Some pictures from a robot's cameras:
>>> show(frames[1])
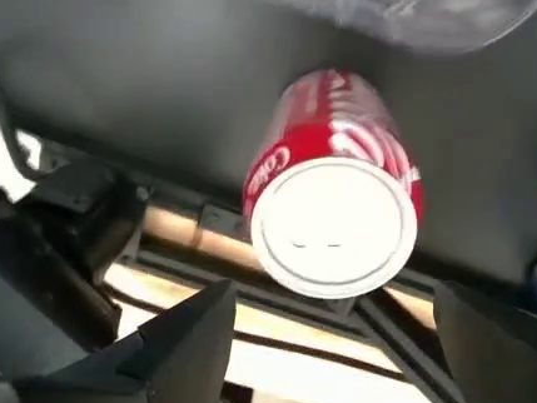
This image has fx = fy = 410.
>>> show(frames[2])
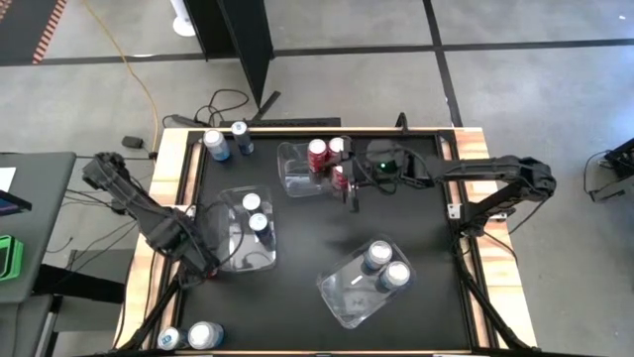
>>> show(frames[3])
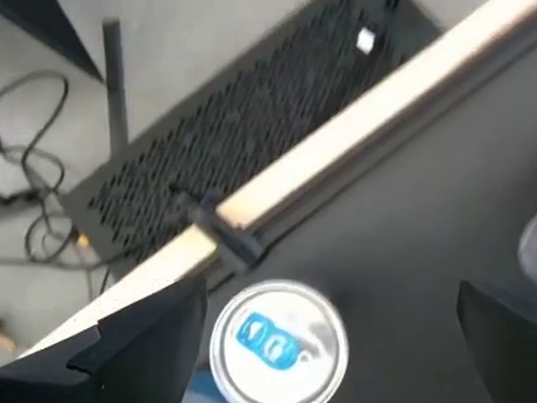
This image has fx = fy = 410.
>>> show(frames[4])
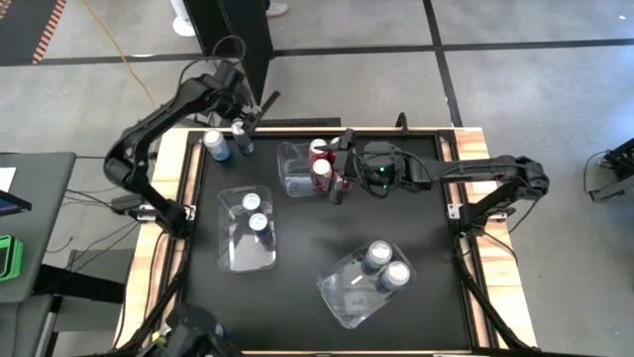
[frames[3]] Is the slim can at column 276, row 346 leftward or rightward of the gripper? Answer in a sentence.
For the slim can at column 276, row 346, it's left.
